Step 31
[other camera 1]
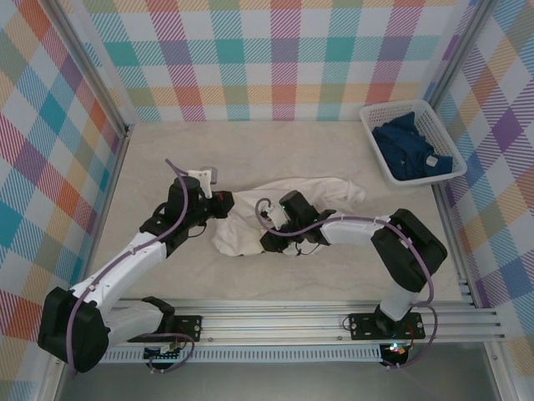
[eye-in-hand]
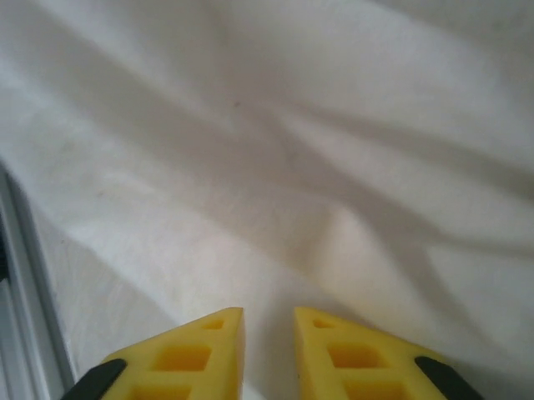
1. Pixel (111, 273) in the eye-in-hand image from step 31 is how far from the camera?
About 19.4 centimetres.
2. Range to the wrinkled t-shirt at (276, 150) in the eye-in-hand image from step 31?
About 14.9 centimetres.
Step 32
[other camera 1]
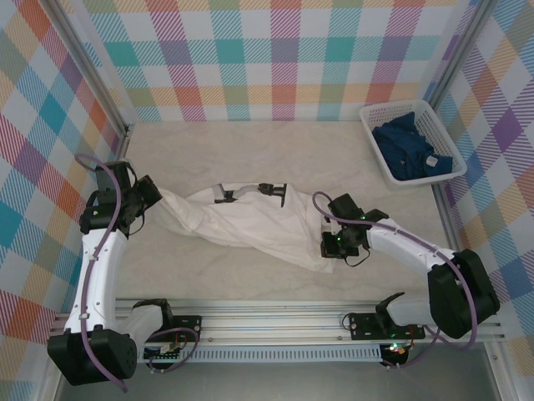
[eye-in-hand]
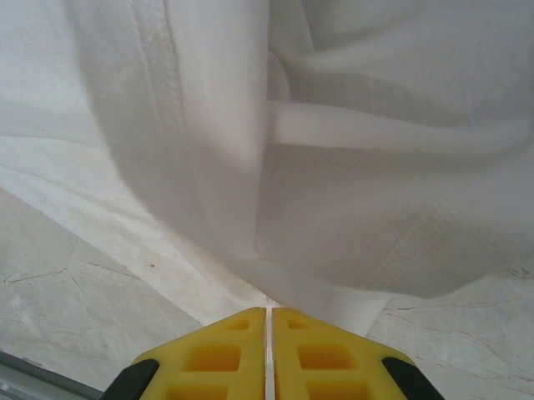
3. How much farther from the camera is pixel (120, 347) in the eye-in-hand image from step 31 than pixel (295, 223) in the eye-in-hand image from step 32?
6.6 centimetres.
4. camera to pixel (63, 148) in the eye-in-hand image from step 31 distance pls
About 24.2 centimetres.
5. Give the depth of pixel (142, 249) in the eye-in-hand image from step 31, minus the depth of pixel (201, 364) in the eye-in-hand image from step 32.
11.1 centimetres.
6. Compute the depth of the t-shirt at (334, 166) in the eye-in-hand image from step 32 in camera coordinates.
About 10.5 centimetres.
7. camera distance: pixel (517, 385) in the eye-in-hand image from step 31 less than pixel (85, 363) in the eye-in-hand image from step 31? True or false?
True.
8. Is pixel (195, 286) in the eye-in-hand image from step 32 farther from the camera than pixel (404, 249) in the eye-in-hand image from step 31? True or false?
True.
